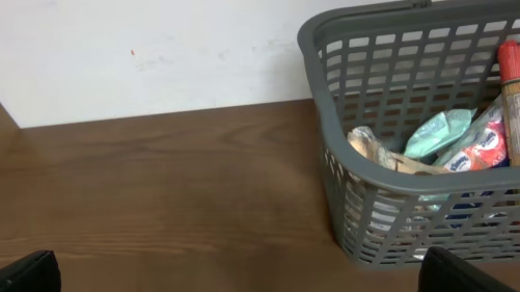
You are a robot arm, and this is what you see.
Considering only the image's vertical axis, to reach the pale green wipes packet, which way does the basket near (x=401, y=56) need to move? down
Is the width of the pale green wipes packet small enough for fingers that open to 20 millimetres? nope
